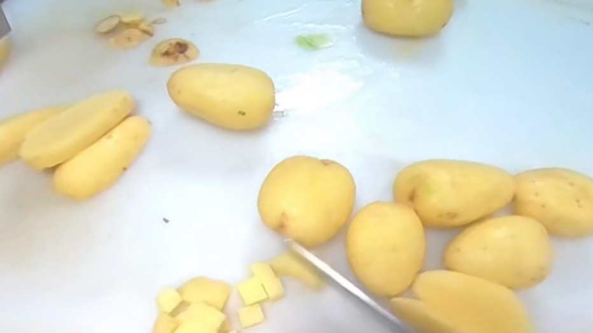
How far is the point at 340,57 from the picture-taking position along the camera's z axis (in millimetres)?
714

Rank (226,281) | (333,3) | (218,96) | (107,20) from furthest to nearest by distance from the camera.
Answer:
(333,3)
(107,20)
(218,96)
(226,281)

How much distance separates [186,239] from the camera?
0.51 meters

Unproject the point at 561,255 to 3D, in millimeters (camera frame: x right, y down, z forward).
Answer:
(325, 110, 558)

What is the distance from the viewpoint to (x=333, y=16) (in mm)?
755

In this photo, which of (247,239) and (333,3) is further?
(333,3)

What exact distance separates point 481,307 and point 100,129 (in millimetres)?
467

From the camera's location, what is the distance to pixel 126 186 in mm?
530

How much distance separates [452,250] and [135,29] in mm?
534

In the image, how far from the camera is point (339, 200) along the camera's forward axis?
491mm

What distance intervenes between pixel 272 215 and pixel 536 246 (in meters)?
0.28

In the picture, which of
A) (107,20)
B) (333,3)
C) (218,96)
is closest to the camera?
(218,96)

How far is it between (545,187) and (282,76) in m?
0.38

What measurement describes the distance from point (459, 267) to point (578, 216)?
0.15 meters

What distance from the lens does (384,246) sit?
1.564ft

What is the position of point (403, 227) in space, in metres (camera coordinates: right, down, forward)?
(0.115, 0.066, 0.488)

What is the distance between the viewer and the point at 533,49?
0.77 metres

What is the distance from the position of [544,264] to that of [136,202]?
0.45m

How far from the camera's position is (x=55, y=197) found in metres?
0.52

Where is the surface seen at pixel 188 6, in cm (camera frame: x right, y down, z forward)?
(-17.2, -25.5, 72.3)

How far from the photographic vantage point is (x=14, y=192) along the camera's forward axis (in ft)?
1.67

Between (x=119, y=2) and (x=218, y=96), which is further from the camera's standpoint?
(x=119, y=2)

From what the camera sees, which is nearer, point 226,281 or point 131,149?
point 226,281
